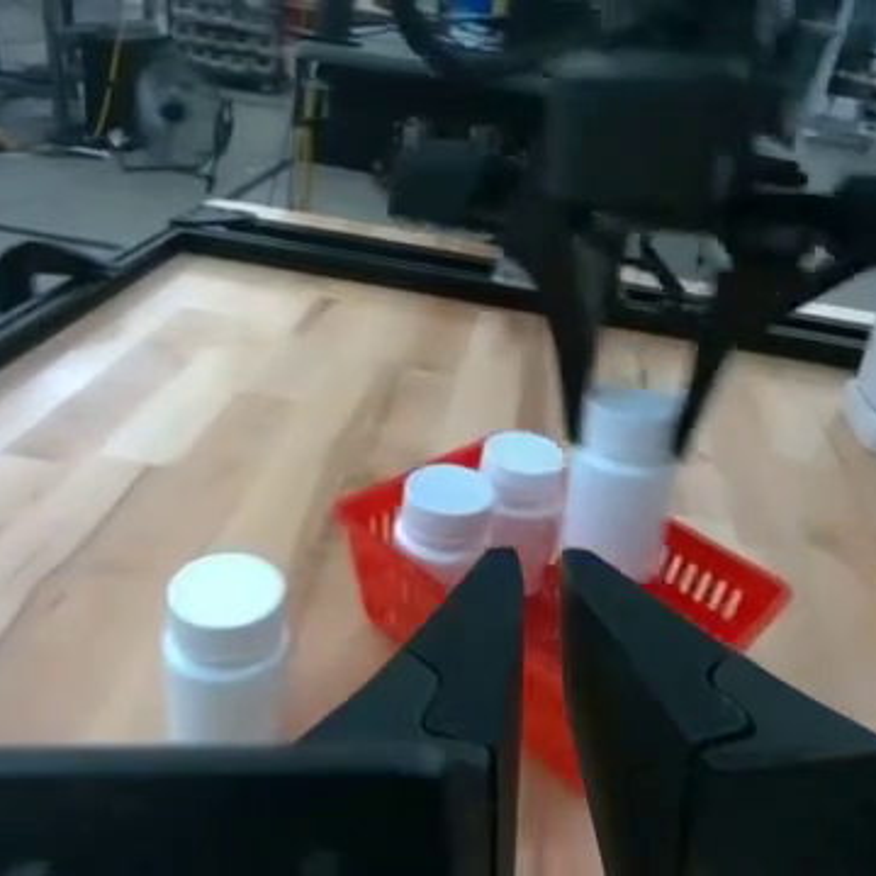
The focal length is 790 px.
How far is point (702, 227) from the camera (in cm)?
21.6
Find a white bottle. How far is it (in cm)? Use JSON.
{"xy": [225, 636], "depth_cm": 23.5}
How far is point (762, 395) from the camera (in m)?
0.609
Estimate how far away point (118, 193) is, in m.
3.671
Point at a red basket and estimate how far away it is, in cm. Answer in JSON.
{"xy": [721, 592], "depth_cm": 32.5}
